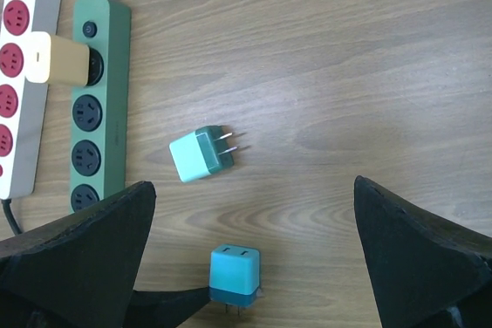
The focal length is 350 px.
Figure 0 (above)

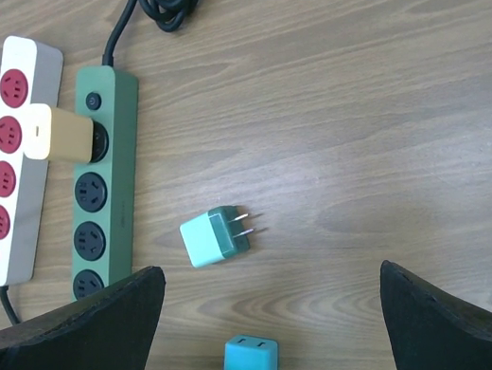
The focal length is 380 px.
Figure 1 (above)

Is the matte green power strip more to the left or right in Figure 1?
left
